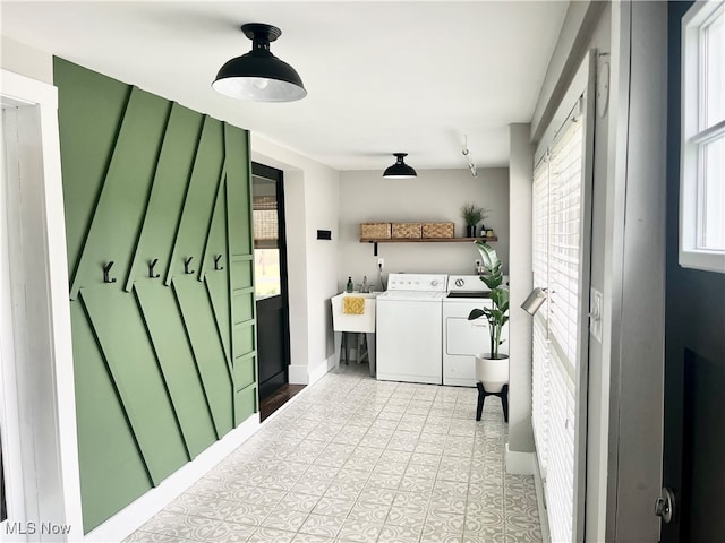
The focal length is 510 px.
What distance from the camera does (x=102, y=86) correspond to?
2.34 m

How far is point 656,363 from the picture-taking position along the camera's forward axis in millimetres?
1072

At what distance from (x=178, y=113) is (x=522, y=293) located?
92.1 inches

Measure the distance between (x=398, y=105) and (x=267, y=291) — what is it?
2.45m

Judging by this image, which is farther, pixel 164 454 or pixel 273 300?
pixel 273 300

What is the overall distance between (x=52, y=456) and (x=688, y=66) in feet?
8.22

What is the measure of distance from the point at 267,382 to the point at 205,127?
97.3 inches

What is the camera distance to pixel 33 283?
2.05 metres

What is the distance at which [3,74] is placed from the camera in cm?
185

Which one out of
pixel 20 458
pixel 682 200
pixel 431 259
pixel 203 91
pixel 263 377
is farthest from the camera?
pixel 431 259

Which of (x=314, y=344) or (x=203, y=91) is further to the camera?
(x=314, y=344)

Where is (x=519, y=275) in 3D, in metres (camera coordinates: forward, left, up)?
(3.21, -0.99, -0.03)

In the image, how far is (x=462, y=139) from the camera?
3912mm

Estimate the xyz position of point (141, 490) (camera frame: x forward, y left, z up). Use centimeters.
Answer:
(264, 115, -114)

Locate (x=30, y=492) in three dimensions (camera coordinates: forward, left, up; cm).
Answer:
(215, 141, -94)

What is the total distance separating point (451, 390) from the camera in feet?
16.2

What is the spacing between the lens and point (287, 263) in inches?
196

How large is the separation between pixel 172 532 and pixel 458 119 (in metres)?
2.86

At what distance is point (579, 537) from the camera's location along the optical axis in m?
1.42

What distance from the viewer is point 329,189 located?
5633 mm

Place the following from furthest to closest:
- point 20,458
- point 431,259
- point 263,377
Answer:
1. point 431,259
2. point 263,377
3. point 20,458

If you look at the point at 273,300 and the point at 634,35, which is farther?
the point at 273,300

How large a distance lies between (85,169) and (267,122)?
139 centimetres
